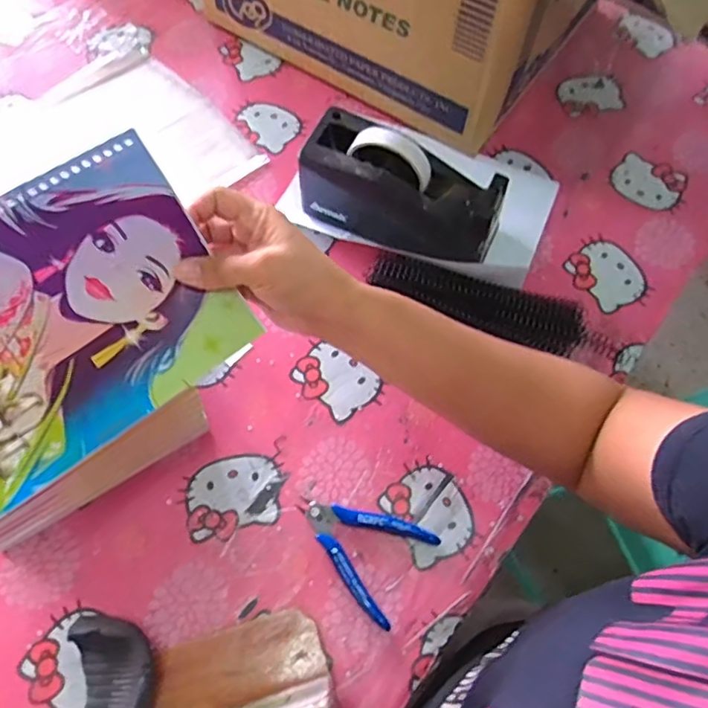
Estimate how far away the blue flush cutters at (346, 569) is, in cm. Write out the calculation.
Endpoints: (308, 502), (388, 630)
True span ~ 13.0 cm
Apparent span = sqrt((388 - 308)**2 + (630 - 502)**2) = 151 px
Focal length ~ 570 px
Distance from the camera = focal length * true span / apparent span = 570 * 13.0 / 151 = 49.1 cm
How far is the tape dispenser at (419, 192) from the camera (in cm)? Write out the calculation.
Endpoints: (300, 152), (497, 230)
True span ~ 21.3 cm
Apparent span = sqrt((497 - 300)**2 + (230 - 152)**2) = 212 px
Distance from the camera = focal length * true span / apparent span = 570 * 21.3 / 212 = 57.3 cm
